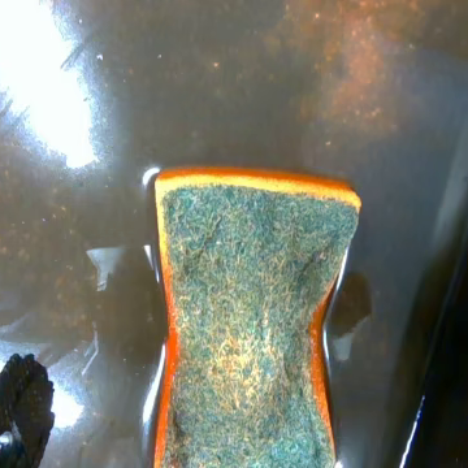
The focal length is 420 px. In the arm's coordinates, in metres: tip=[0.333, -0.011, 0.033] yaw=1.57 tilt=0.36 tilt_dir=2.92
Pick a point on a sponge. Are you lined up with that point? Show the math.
Sponge: at (251, 339)
Going straight down, the gripper lands at: (254, 355)
Error right in the image ≈ -0.001 m
Error up in the image ≈ 0.004 m
Image right, in the arm's axes = (cos(yaw), sin(yaw)) = (cos(1.57), sin(1.57)) = (0.001, 1.000)
Image up, in the arm's axes = (-sin(yaw), cos(yaw)) = (-1.000, 0.001)
Move = error right × image right + error up × image up = -0.001 × (0.001, 1.000) + 0.004 × (-1.000, 0.001) = (-0.004, -0.001) m
Target = tip + move = (0.333, -0.011) + (-0.004, -0.001) = (0.329, -0.012) m
Distance to move = √((-0.004)² + (-0.001)²) = 0.004 m
Lined up (within 0.02 m)? 0.004 < 0.02, so yes
